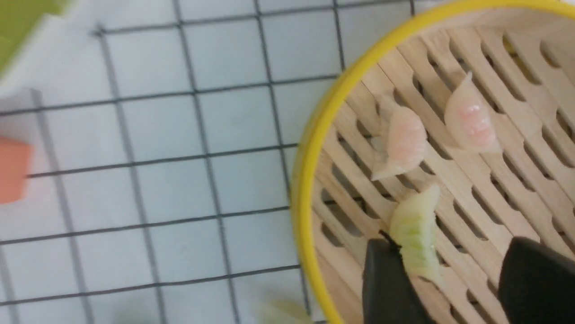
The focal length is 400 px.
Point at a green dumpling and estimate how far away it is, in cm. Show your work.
Pixel: (415, 238)
Edge pixels: (414, 192), (415, 275)
Apparent size = sqrt((415 - 414)^2 + (275 - 192)^2) = 83 px
Real size: about 5.1 cm
Distance = focal length * real size / apparent size = 400 * 5.1 / 83 = 24.6 cm
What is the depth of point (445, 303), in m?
0.259
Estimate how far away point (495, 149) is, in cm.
24.6
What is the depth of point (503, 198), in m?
0.252
